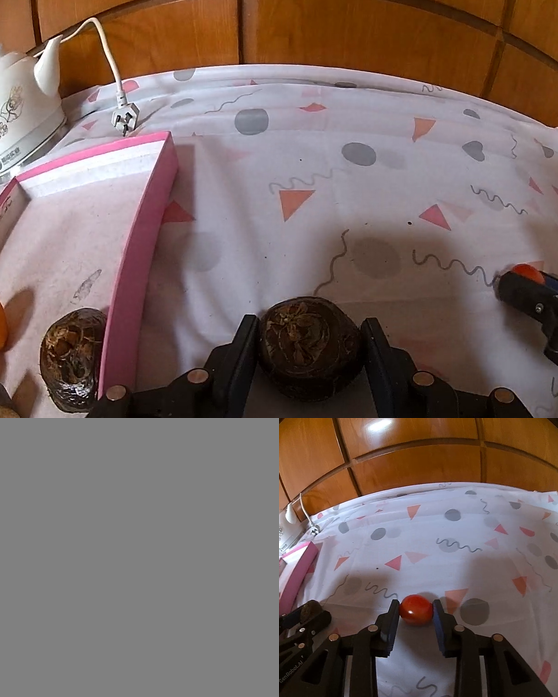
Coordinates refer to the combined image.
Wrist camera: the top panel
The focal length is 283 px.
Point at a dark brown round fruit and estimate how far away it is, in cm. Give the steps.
Position in the image: (310, 349)
Opposite edges: (258, 350), (363, 347)
Span in the image = √((363 - 258)² + (350 - 347)²) = 105 px
Physical span ≈ 3.9 cm
Depth = focal length × physical span / span in the image = 283 × 3.9 / 105 = 10.5 cm
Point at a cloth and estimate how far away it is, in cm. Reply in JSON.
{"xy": [358, 187], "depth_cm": 20.2}
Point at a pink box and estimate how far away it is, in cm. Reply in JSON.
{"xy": [147, 223], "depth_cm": 13.1}
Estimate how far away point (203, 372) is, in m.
0.074
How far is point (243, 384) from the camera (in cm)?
8.1
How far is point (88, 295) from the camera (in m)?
0.116
